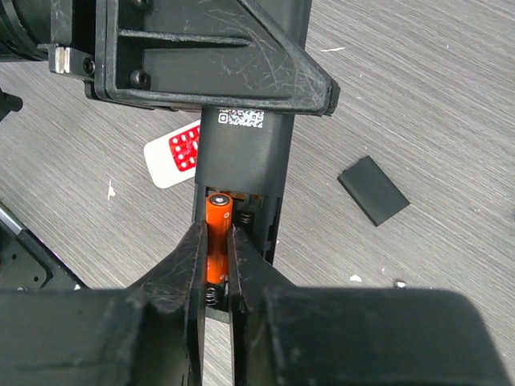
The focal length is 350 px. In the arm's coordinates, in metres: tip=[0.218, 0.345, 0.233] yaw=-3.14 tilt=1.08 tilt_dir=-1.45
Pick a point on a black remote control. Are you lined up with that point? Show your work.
Black remote control: pixel (241, 153)
Where the gripper would land if lowered vertically: (218, 233)
Error right in the picture ≈ 0.012 m
Error up in the picture ≈ 0.031 m
Picture right, in the arm's axes = (cos(yaw), sin(yaw)) = (cos(-3.14), sin(-3.14)) = (-1.000, -0.002)
Picture up, in the arm's axes = (-sin(yaw), cos(yaw)) = (0.002, -1.000)
Move = error right · picture right + error up · picture up = 0.012 · (-1.000, -0.002) + 0.031 · (0.002, -1.000) = (-0.012, -0.031) m
Goal = tip + move = (0.218, 0.345) + (-0.012, -0.031) = (0.206, 0.314) m
Distance to move = √((-0.012)² + (-0.031)²) = 0.033 m
Lined up (within 0.02 m)? 0.033 ≥ 0.02, so no
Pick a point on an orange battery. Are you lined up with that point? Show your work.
Orange battery: pixel (219, 215)
Where the gripper would land if lowered vertically: (218, 233)
Error right in the picture ≈ 0.004 m
Error up in the picture ≈ 0.005 m
Picture right, in the arm's axes = (cos(yaw), sin(yaw)) = (cos(-3.14), sin(-3.14)) = (-1.000, -0.002)
Picture up, in the arm's axes = (-sin(yaw), cos(yaw)) = (0.002, -1.000)
Move = error right · picture right + error up · picture up = 0.004 · (-1.000, -0.002) + 0.005 · (0.002, -1.000) = (-0.004, -0.005) m
Goal = tip + move = (0.218, 0.345) + (-0.004, -0.005) = (0.214, 0.340) m
Distance to move = √((-0.004)² + (-0.005)²) = 0.006 m
Lined up (within 0.02 m)? 0.006 < 0.02, so yes
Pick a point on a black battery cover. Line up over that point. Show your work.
Black battery cover: pixel (373, 190)
Where the gripper would land if lowered vertically: (218, 233)
Error right in the picture ≈ 0.106 m
Error up in the picture ≈ 0.056 m
Picture right, in the arm's axes = (cos(yaw), sin(yaw)) = (cos(-3.14), sin(-3.14)) = (-1.000, -0.002)
Picture up, in the arm's axes = (-sin(yaw), cos(yaw)) = (0.002, -1.000)
Move = error right · picture right + error up · picture up = 0.106 · (-1.000, -0.002) + 0.056 · (0.002, -1.000) = (-0.106, -0.056) m
Goal = tip + move = (0.218, 0.345) + (-0.106, -0.056) = (0.112, 0.289) m
Distance to move = √((-0.106)² + (-0.056)²) = 0.120 m
Lined up to begin with (within 0.02 m)? 0.120 ≥ 0.02, so no
